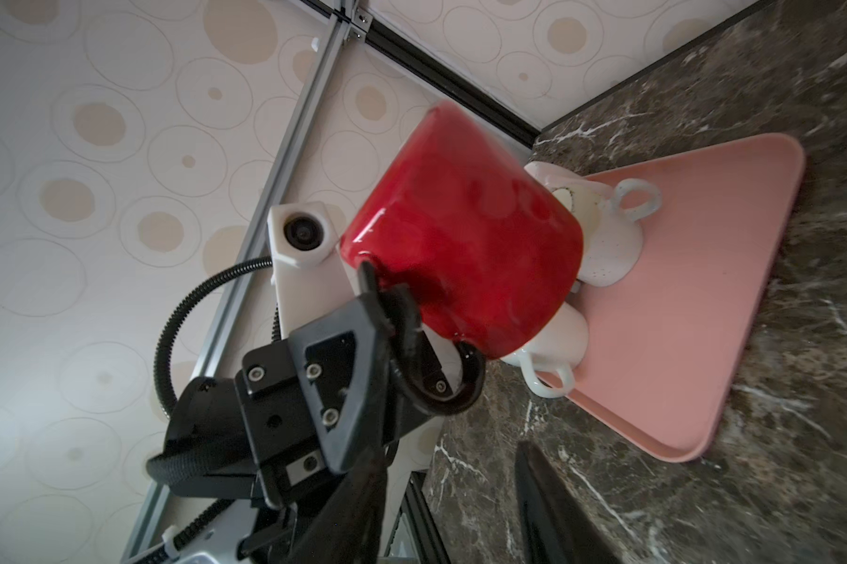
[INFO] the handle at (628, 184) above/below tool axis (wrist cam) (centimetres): up: 2.3
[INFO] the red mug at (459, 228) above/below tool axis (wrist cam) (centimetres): up: 5.1
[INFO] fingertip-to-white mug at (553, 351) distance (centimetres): 28.0
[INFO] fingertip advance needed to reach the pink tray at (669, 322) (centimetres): 18.2
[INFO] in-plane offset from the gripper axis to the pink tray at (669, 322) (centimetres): right: 20.6, then down: 7.8
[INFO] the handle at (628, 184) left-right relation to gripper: right
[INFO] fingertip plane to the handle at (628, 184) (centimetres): 26.2
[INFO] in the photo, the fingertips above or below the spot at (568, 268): below
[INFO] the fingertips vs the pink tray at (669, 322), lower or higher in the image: lower
